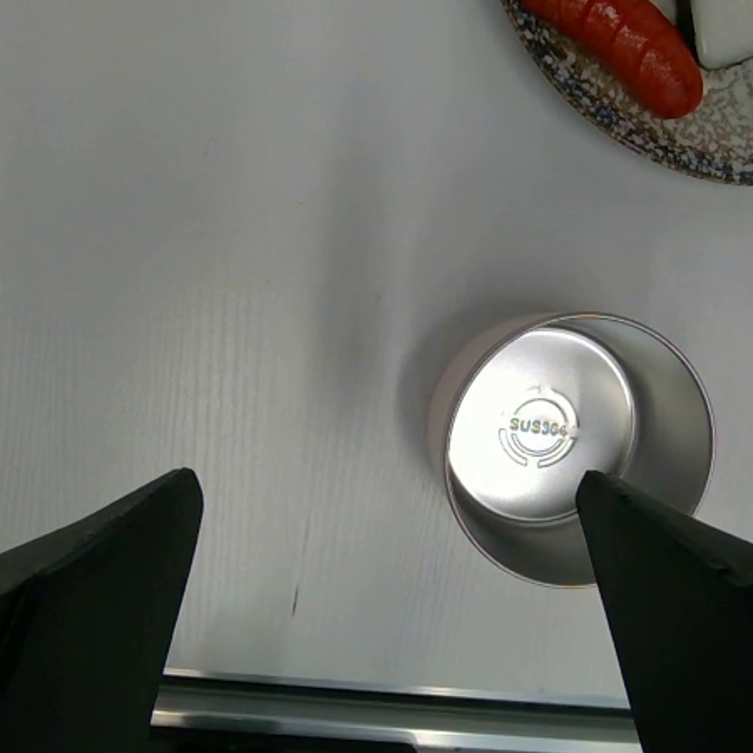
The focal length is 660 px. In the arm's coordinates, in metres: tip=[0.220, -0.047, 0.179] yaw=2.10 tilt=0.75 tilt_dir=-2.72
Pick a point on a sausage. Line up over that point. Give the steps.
Sausage: pixel (624, 32)
Spot straight below the gripper: (363, 402)
Error right in the picture ≈ 0.106 m
Error up in the picture ≈ 0.160 m
Picture right, in the arm's axes = (cos(yaw), sin(yaw)) = (cos(2.10), sin(2.10)) = (-0.505, 0.863)
Picture up, in the arm's axes = (-sin(yaw), cos(yaw)) = (-0.863, -0.505)
Move = error right × picture right + error up × picture up = 0.106 × (-0.505, 0.863) + 0.160 × (-0.863, -0.505) = (-0.192, 0.011) m
New position = tip + move = (0.220, -0.047) + (-0.192, 0.011) = (0.028, -0.036) m
Length of the move = √((-0.192)² + 0.011²) = 0.192 m
Lined up already (within 0.02 m)? 0.192 ≥ 0.02, so no
